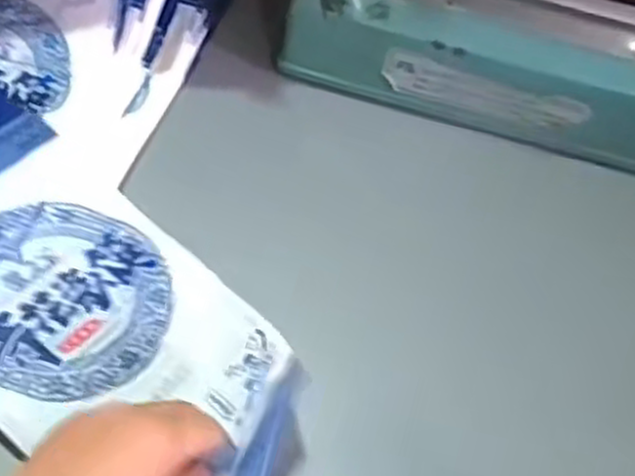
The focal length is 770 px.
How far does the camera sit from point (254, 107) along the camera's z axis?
591 mm

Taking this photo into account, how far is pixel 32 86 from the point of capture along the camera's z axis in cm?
51.1

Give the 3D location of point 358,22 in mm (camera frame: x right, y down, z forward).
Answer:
(24, -136, 528)

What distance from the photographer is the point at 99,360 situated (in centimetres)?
41.5

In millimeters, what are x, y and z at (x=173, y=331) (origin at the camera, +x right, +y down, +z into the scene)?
(-85, 55, 442)

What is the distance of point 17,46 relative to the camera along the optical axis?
52.4 centimetres

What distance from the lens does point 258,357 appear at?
0.428 metres

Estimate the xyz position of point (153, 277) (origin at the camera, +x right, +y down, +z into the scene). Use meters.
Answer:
(-0.098, 0.024, 0.454)

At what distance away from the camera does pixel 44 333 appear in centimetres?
41.9

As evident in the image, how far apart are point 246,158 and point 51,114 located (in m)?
0.158

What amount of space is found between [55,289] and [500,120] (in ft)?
1.037

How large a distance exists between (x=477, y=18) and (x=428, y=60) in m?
0.038

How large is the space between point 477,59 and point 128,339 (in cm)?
28.6

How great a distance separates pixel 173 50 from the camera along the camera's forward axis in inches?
22.13

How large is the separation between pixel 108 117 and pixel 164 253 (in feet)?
0.368

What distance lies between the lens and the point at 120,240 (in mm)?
464

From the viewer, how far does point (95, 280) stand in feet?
1.462

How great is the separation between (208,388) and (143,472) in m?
0.105
